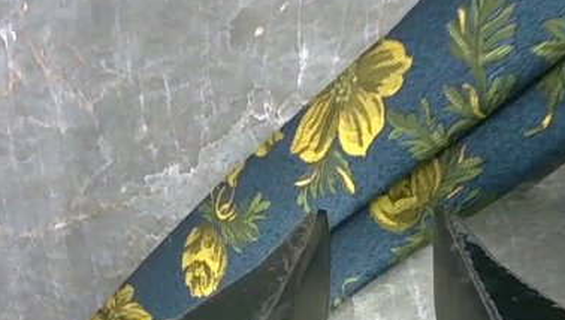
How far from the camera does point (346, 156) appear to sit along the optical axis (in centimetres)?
15.7

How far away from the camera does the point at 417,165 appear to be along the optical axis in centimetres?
15.1

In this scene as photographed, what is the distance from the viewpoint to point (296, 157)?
16.7cm

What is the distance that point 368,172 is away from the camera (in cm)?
15.4

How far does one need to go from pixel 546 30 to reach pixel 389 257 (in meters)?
0.072

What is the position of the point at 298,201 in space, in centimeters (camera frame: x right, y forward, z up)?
(0.5, 16.9, -1.1)

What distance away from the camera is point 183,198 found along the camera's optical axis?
235 mm

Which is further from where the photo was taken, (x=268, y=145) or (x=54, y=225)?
(x=54, y=225)

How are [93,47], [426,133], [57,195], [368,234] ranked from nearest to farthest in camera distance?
1. [426,133]
2. [368,234]
3. [93,47]
4. [57,195]

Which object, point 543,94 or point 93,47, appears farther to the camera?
point 93,47

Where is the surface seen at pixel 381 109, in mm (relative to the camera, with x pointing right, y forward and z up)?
(23, 147, 12)

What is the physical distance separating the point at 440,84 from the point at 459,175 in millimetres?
24

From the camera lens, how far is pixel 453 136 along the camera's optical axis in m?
0.143

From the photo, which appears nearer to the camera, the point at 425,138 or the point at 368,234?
the point at 425,138

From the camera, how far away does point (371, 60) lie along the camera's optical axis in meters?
0.149

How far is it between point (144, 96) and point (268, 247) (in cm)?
9.2

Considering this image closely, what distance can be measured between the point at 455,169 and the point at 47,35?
200 millimetres

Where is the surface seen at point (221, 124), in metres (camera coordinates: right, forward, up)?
(-0.019, 0.218, 0.012)

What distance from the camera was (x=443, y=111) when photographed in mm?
139

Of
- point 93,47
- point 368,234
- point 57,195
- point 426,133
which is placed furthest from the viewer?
point 57,195

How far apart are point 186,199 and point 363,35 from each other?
0.092 m

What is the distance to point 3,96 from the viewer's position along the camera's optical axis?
313 mm

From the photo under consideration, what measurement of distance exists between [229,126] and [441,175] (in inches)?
3.39
